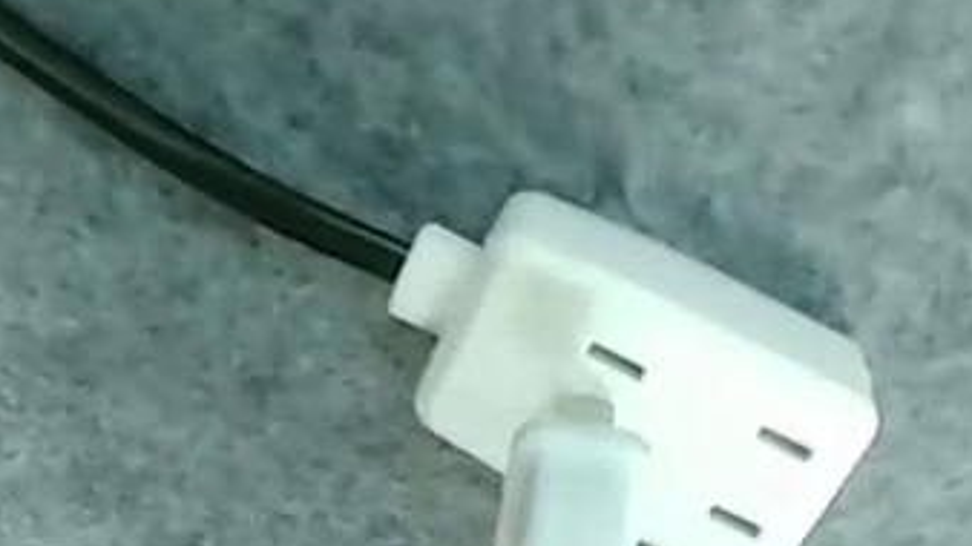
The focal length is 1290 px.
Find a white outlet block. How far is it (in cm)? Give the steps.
Position in the image: (749, 400)
Opposite edges: (404, 270), (841, 485)
Span in the image = √((841 - 404)² + (485 - 270)²) = 487 px
Real span ≈ 5.3 cm
Depth = focal length · real span / span in the image = 1290 · 5.3 / 487 = 14.0 cm
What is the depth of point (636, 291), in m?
0.133
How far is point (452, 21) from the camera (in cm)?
13.4
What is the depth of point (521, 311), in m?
0.134
